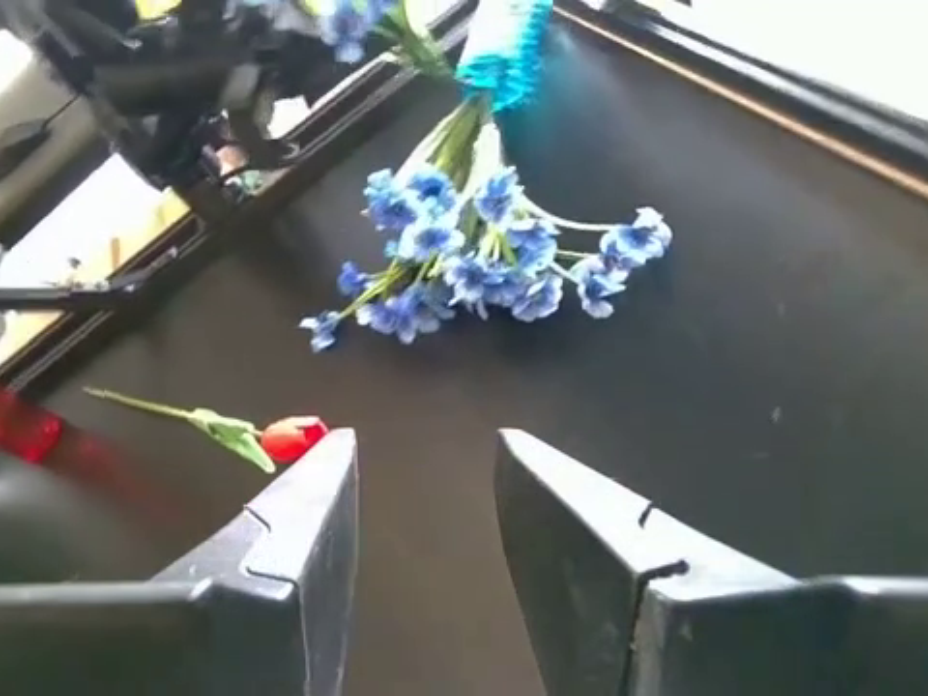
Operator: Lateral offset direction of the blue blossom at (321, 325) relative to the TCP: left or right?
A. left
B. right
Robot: A. left
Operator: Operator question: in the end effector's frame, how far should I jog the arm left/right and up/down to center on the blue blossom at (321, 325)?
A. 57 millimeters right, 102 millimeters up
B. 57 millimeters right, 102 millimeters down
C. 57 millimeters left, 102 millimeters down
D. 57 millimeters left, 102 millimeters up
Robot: C. 57 millimeters left, 102 millimeters down
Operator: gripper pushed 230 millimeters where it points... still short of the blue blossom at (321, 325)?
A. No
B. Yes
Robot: B. Yes
